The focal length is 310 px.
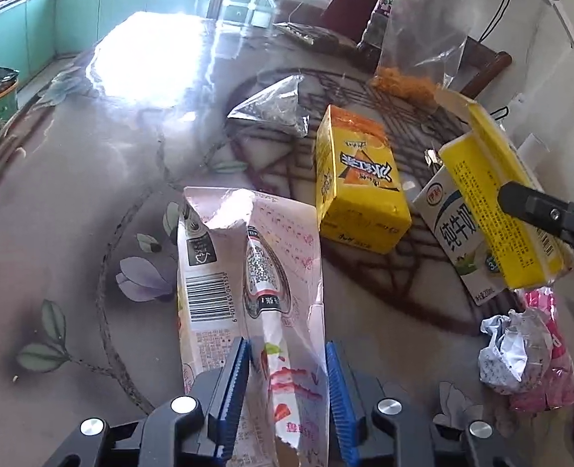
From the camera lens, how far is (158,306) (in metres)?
0.15

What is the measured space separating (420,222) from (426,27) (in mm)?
405

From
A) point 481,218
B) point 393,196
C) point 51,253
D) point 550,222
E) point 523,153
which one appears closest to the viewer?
point 550,222

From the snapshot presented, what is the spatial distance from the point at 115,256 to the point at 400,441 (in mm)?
163

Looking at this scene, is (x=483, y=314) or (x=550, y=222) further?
(x=483, y=314)

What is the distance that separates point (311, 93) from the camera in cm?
36.0

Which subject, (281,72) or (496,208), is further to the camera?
(281,72)

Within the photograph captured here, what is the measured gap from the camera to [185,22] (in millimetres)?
473

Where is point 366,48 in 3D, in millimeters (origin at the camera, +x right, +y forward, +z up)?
(144, 489, 350)

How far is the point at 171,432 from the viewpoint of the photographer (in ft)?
0.19

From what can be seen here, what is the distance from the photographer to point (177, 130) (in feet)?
0.79

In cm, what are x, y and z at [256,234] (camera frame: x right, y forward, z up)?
(-1.3, 13.1, 0.0)

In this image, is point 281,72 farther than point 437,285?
Yes

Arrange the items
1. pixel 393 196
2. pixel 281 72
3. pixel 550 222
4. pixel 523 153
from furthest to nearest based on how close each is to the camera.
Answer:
pixel 523 153 > pixel 281 72 > pixel 393 196 > pixel 550 222

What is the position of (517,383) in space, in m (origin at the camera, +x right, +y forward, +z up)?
(0.133, 0.123, -0.080)

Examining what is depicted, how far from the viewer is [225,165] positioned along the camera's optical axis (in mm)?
228

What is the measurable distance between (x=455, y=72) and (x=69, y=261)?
0.62 meters

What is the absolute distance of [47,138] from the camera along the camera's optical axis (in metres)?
0.20

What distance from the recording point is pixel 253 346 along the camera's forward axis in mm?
102

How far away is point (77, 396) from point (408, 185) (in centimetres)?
31.2

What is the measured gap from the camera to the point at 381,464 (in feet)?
0.18

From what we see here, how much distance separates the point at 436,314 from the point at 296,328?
140 mm

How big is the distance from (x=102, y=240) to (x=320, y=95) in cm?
31.0
